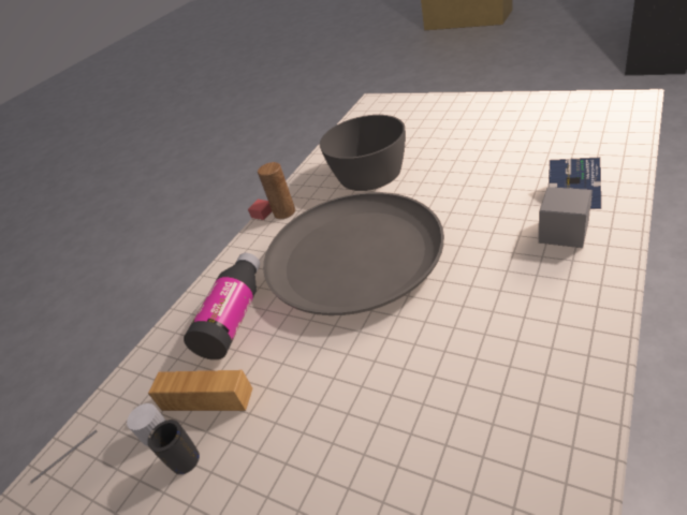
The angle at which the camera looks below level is 39 degrees.
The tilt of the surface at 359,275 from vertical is 90 degrees.
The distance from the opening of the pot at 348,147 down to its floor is 65 millimeters.
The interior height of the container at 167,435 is 41 millimeters.
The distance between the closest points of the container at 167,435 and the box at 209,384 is 38 millimeters.
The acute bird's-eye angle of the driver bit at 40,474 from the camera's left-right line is 44 degrees.
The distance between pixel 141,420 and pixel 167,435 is 40 millimeters.
